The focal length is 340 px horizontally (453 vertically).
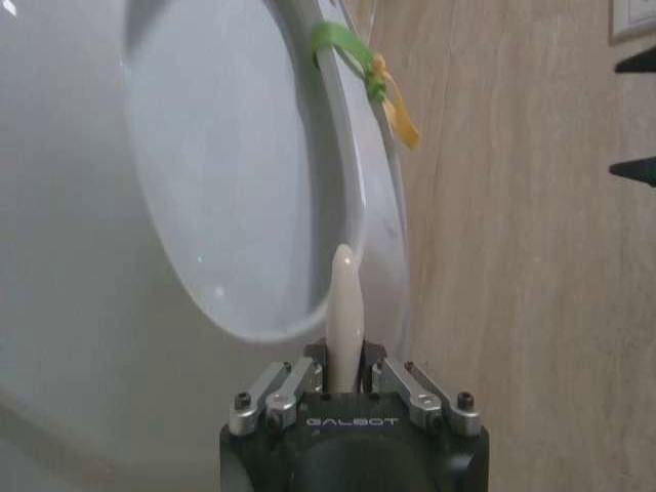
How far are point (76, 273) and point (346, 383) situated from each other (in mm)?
132

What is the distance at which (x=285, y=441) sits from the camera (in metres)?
0.114

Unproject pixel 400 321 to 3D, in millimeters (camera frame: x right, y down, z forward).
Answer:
(69, 51, 331)

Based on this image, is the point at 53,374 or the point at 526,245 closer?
the point at 53,374

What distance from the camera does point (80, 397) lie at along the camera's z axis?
15.9 centimetres

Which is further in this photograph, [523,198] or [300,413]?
[523,198]

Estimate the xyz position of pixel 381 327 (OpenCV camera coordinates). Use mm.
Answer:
(47, 51, 308)

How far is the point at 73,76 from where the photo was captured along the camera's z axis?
0.137 metres

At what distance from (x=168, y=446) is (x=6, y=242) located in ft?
0.387

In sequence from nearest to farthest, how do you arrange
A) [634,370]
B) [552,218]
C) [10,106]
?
[10,106]
[634,370]
[552,218]

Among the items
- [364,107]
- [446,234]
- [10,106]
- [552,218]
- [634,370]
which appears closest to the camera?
[10,106]

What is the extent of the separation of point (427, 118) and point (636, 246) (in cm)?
43.8

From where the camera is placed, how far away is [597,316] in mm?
498

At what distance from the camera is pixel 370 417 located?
125mm

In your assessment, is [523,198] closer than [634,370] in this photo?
No

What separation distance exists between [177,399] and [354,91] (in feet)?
0.935

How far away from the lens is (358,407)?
0.130m

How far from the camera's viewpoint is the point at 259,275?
0.302 meters

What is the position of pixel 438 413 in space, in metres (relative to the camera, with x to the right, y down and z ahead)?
(0.039, 0.044, 0.122)

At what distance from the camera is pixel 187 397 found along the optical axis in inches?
7.64

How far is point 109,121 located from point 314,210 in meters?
0.229

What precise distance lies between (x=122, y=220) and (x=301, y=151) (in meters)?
0.228

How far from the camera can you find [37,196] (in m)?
0.131
